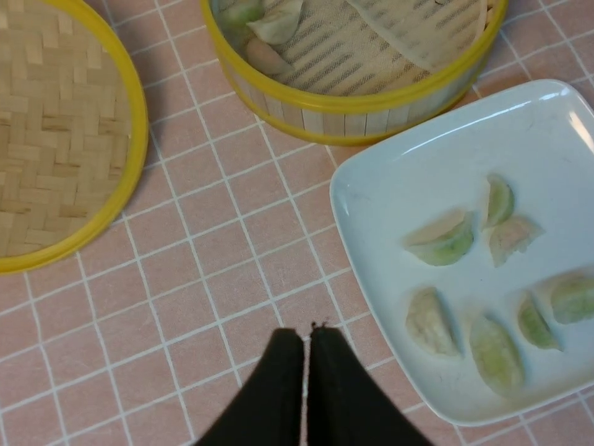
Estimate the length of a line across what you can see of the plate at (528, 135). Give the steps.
Actual size: about 24.0 cm
Edge pixels: (453, 111), (577, 390)
Size in pixels = sqrt((577 - 453)^2 + (390 - 111)^2) = 305 px
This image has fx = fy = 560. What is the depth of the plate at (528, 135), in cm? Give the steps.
Distance from the camera = focal length * actual size / size in pixels = 560 * 24.0 / 305 = 44.1 cm
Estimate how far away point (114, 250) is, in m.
0.487
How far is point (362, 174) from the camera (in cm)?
47.3
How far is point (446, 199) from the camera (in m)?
0.472
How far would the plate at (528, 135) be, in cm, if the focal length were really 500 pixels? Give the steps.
Distance from the camera = focal length * actual size / size in pixels = 500 * 24.0 / 305 = 39.3 cm
